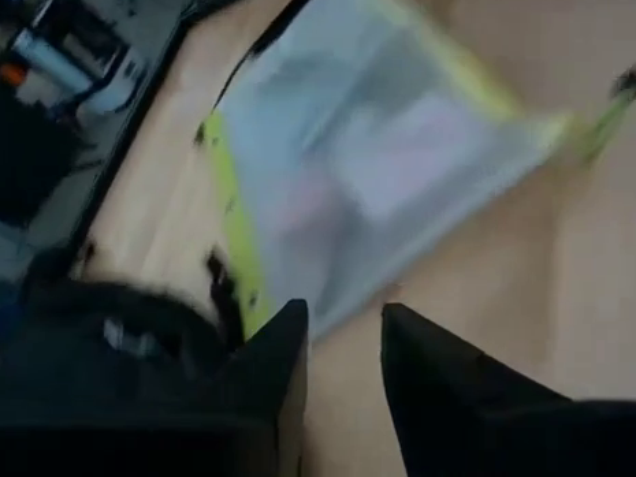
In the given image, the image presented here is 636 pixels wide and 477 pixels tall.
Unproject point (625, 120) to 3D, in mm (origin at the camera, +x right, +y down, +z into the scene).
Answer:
(177, -68, 263)

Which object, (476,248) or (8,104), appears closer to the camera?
(476,248)

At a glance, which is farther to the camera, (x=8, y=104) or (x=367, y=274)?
(x=8, y=104)

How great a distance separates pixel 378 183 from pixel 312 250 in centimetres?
7.2

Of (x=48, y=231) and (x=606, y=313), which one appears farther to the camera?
(x=48, y=231)

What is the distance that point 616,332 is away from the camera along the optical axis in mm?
218

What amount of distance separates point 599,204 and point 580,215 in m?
0.011

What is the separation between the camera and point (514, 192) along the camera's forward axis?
0.924ft

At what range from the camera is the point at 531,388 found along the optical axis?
6.2 centimetres

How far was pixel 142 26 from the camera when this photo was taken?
402.3cm

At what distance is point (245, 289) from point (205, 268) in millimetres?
65

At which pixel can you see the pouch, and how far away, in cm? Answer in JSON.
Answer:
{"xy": [385, 141], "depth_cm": 35.6}

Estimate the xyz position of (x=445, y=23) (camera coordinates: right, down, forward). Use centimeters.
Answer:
(11.0, -18.6, 38.9)

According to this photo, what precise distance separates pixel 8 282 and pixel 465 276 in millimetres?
2742

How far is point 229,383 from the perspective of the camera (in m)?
0.063

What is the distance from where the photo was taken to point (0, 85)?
3081 mm

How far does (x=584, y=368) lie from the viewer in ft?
0.712

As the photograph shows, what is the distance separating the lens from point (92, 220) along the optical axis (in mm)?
596
